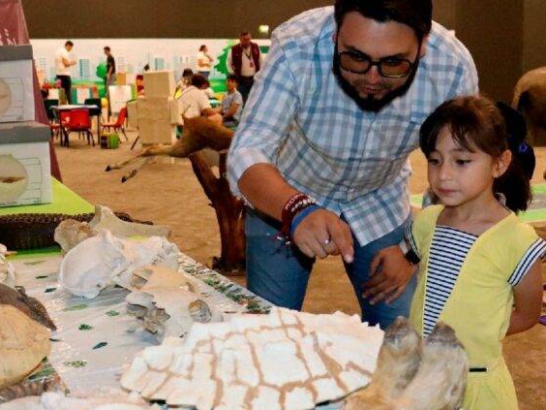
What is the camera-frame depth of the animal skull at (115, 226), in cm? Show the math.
Edge pixels: (57, 243), (167, 227)
Real span across the view ~ 31.2 cm
Span in pixels = sqrt((167 - 57)**2 + (243 - 227)**2) = 111 px
Focal length ~ 790 px
Distance from the camera = focal length * real span / span in pixels = 790 * 31.2 / 111 = 222.1 cm
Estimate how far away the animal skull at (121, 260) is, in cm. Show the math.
Edge pixels: (58, 282), (176, 246)
Real span across the view ~ 29.3 cm
Span in pixels = sqrt((176 - 58)**2 + (282 - 246)**2) = 123 px
Distance from the camera = focal length * real span / span in pixels = 790 * 29.3 / 123 = 188.2 cm
